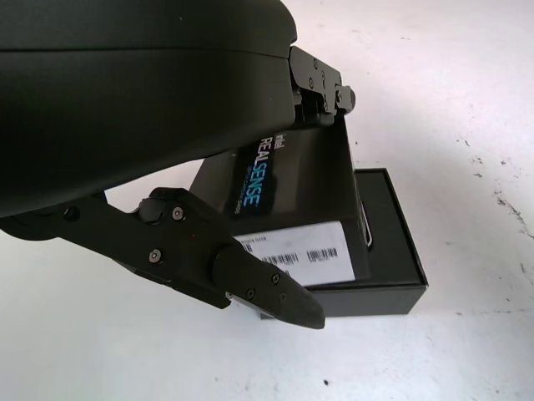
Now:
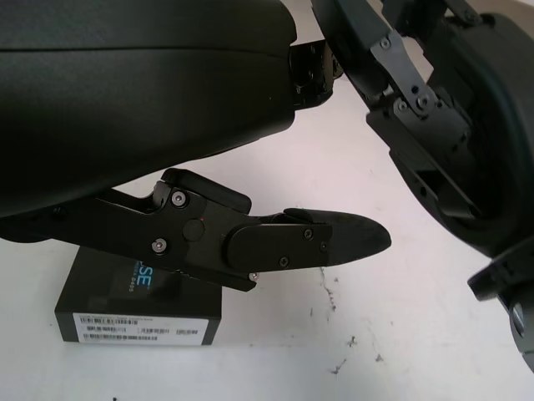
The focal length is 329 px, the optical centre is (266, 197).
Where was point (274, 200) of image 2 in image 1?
[433, 138]
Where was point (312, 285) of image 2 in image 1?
[513, 233]
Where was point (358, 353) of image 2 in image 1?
out of view
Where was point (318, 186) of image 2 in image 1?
[482, 111]
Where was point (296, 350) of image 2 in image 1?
[517, 316]
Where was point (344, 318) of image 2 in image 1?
out of view
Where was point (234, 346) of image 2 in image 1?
[438, 315]
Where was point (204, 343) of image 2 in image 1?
[405, 316]
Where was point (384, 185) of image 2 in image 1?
out of view
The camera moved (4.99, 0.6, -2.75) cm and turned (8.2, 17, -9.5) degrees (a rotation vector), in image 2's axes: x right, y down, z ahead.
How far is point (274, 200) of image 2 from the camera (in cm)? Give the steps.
In image 1: (433, 138)
Lens distortion: small
With the camera's turn undone = (433, 138) rotated by (-8.2, -17, 9.5) degrees = (326, 207)
Parallax in x = 326 − 274 = 52 px
Pixels from centre = 326 − 266 = 60 px
Depth = (focal length × move right − pixels from centre × move ahead) ÷ parallax = (329 × 4.99 − 60 × (-2.75)) ÷ 52 = (1641.71 − (-165)) ÷ 52 = 1806.71 ÷ 52 = 34.7 cm
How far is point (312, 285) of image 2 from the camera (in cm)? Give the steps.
In image 1: (513, 233)
Lens distortion: small
With the camera's turn undone = (513, 233) rotated by (-8.2, -17, 9.5) degrees = (379, 301)
Parallax in x = 379 − 312 = 67 px
Pixels from centre = 379 − 266 = 113 px
Depth = (focal length × move right − pixels from centre × move ahead) ÷ parallax = (329 × 4.99 − 113 × (-2.75)) ÷ 67 = (1641.71 − (-310.75)) ÷ 67 = 1952.46 ÷ 67 = 29.1 cm
